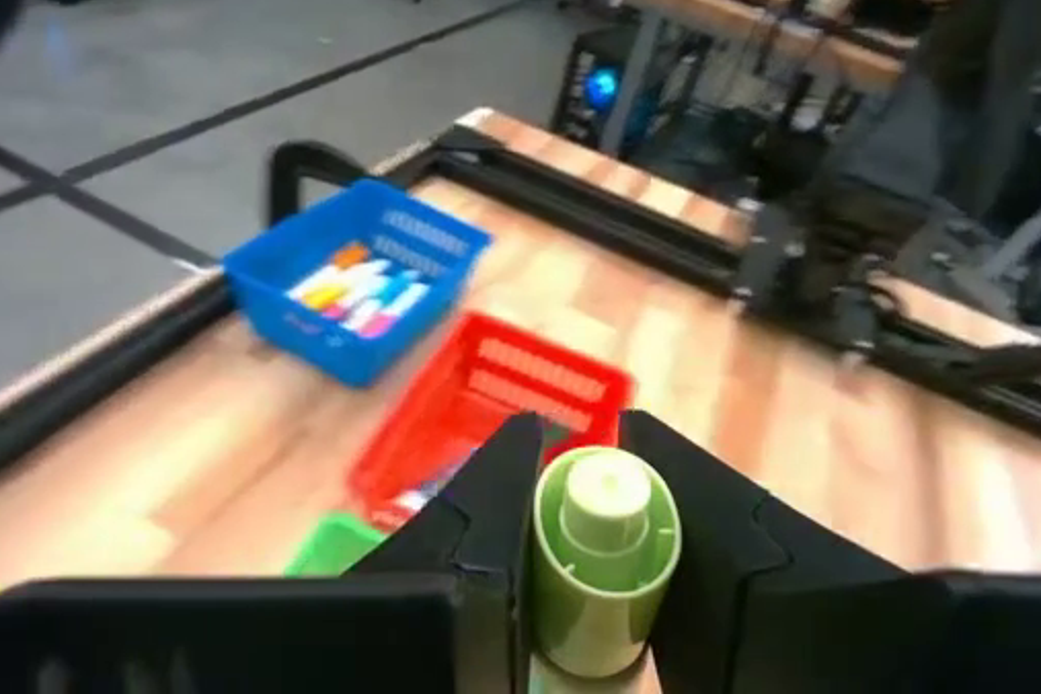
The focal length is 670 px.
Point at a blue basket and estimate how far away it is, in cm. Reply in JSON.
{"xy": [370, 214], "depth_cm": 50.6}
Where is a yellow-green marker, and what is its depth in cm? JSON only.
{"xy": [608, 538], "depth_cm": 7.0}
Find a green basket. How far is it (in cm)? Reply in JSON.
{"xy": [343, 538], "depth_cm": 28.4}
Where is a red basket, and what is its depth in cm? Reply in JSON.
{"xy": [499, 374], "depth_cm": 42.3}
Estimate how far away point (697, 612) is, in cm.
7.1
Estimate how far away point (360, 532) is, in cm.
28.2
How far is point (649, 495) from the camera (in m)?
0.073
